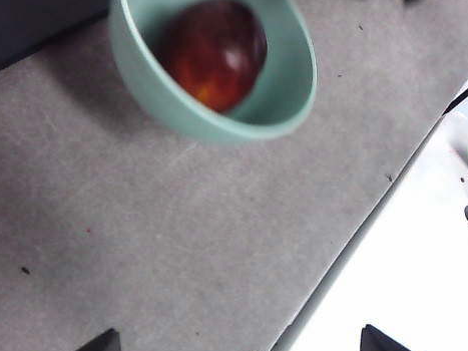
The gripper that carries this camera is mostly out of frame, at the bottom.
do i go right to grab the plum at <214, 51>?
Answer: No.
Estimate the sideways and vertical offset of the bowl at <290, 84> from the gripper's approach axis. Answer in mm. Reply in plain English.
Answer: To center the bowl at <290, 84> on the tool axis, the gripper moves 31mm right and 56mm up.
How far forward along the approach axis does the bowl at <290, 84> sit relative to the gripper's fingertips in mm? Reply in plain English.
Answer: The forward offset of the bowl at <290, 84> from the gripper's fingertips along the gripper's pointing direction is 209mm.
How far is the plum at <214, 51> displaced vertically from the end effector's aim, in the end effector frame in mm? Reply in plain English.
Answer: In the gripper frame, the vertical correction needed to align with the plum at <214, 51> is 75mm up.
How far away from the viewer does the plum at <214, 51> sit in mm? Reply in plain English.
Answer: From where the picture was taken, the plum at <214, 51> is about 261mm away.
